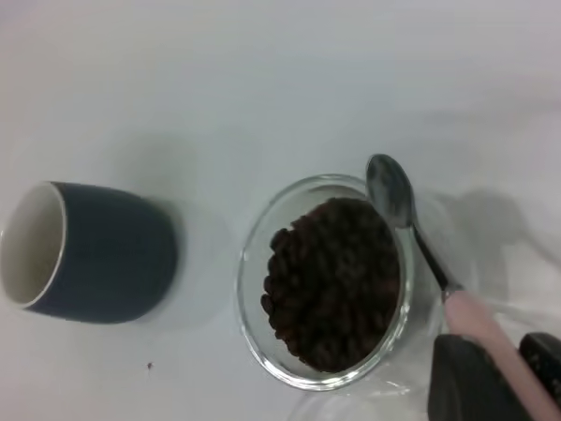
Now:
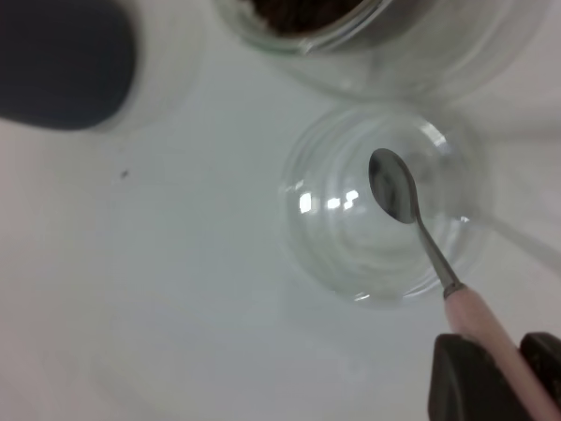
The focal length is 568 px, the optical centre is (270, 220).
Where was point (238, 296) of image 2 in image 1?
out of view
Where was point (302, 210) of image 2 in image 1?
out of view
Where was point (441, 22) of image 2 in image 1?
[429, 336]
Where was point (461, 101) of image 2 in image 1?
hidden
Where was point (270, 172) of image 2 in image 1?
[279, 406]
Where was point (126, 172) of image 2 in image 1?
[154, 364]
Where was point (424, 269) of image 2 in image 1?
out of view
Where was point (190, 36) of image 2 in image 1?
[226, 267]
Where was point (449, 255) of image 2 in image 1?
out of view
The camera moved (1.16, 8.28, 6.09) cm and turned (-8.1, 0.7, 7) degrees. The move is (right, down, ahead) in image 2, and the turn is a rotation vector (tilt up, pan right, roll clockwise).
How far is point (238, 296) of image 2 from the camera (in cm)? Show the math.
Match in image 1: out of view, so can't triangulate
Depth by eye: about 29.5 cm
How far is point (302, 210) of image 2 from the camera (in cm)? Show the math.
Match in image 1: out of view, so can't triangulate
Depth by eye: about 26.8 cm
